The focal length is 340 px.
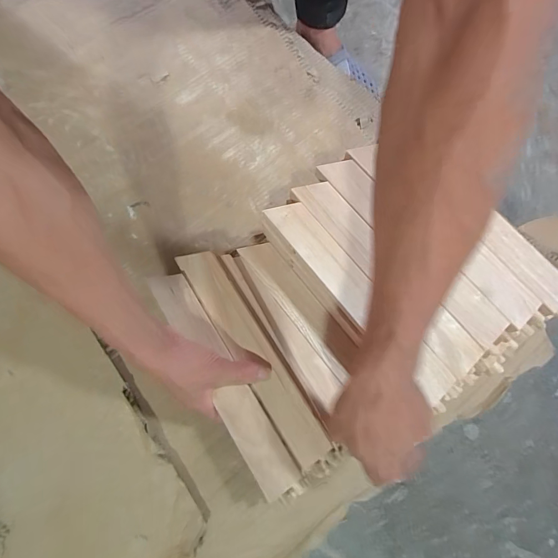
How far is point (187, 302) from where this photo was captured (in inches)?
16.50

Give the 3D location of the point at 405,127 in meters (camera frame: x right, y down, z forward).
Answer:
(0.076, -0.091, 0.210)

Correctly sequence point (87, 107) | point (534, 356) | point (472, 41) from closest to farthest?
point (472, 41) < point (534, 356) < point (87, 107)

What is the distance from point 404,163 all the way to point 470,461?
537 mm

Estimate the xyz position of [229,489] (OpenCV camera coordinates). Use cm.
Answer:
(-6.2, 26.5, 42.9)

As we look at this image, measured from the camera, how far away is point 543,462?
0.544 metres

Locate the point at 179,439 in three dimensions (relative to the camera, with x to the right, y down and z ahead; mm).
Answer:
(-130, 211, 448)

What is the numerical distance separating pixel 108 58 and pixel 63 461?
0.629 metres

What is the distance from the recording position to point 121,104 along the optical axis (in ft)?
1.877

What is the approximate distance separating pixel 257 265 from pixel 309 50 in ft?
1.337

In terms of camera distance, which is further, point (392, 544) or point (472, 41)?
point (392, 544)

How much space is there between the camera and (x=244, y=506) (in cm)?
42.4

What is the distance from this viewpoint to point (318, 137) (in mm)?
563

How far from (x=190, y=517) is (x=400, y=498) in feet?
1.051

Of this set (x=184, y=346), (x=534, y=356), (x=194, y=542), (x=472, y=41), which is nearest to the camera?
(x=472, y=41)

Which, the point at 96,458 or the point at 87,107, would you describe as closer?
the point at 96,458

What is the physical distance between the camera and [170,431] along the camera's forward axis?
44.8 centimetres

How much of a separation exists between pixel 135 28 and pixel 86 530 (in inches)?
30.10

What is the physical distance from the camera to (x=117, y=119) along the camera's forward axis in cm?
56.5

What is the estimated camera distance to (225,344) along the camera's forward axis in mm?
407

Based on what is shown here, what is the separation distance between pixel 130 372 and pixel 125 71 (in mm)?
497

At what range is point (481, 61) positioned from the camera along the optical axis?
17.2cm

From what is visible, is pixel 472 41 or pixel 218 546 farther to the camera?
pixel 218 546
